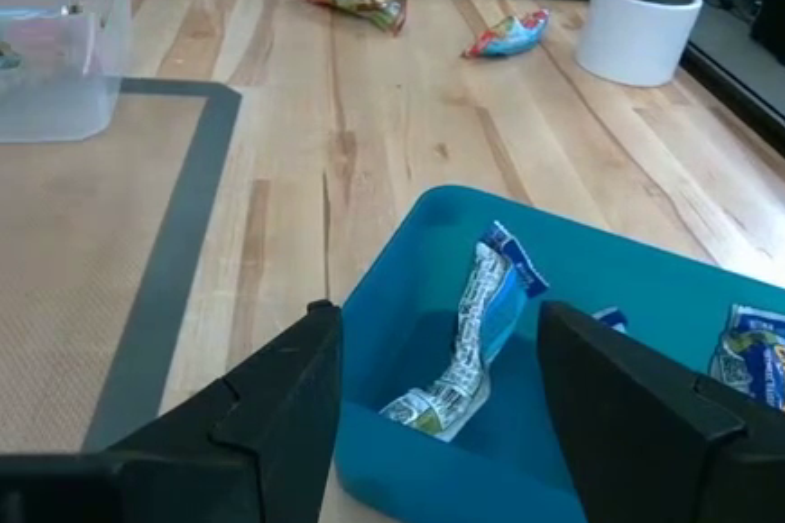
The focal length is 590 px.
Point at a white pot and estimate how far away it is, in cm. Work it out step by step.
Position in the image: (636, 35)
Edges: (587, 16), (684, 44)
Span in the image = sqrt((684 - 587)^2 + (44 - 16)^2) = 101 px
Real span ≈ 8.9 cm
Distance = focal length * real span / span in the image = 590 * 8.9 / 101 = 52.0 cm
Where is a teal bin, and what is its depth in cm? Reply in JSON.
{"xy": [479, 489], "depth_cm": 17.5}
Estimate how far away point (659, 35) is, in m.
0.511
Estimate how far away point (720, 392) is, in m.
0.070
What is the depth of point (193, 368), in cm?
25.3
